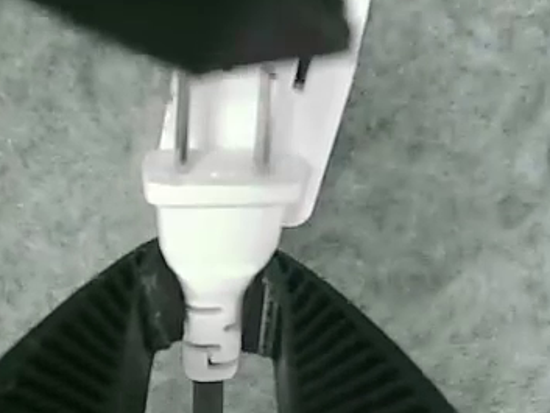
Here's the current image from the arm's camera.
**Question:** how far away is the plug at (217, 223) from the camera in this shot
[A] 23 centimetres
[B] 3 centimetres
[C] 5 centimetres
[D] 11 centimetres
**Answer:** D

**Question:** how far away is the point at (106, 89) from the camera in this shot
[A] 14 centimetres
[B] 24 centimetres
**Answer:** A

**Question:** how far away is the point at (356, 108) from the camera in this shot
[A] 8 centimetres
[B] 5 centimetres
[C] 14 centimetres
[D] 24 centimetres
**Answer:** C

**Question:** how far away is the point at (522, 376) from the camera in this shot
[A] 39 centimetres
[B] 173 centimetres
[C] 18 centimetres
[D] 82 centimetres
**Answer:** C

